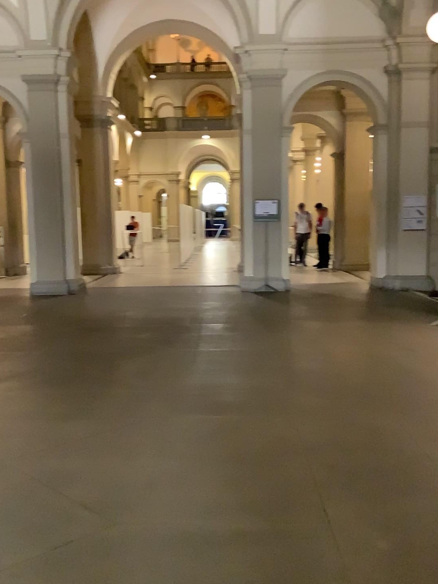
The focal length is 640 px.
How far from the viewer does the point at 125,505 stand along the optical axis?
3.23 m

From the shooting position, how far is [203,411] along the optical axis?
187 inches

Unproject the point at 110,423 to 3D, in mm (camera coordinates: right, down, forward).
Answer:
(-762, 923, 4515)

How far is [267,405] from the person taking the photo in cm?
488

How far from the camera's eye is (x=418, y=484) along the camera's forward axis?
348cm

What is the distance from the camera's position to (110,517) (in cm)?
310

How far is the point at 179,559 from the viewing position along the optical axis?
2.72 meters

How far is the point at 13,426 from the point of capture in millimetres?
4458

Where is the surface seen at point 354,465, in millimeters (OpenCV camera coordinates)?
(780, 1000, 3732)

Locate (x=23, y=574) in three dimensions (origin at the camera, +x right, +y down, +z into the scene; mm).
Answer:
(-795, 1145, 2617)

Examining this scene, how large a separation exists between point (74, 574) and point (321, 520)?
1160 mm

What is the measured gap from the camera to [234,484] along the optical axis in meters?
3.49

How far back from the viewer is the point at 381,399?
4.98 meters
